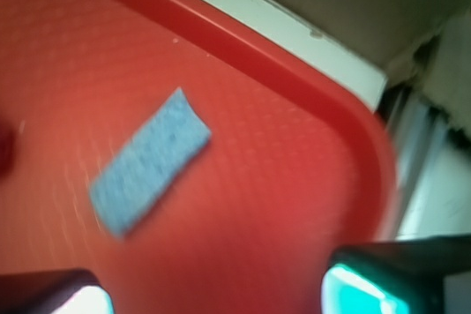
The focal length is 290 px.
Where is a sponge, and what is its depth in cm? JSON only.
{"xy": [139, 175], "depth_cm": 13.3}
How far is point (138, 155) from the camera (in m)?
0.133
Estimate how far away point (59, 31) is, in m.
0.148
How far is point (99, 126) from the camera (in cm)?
14.8
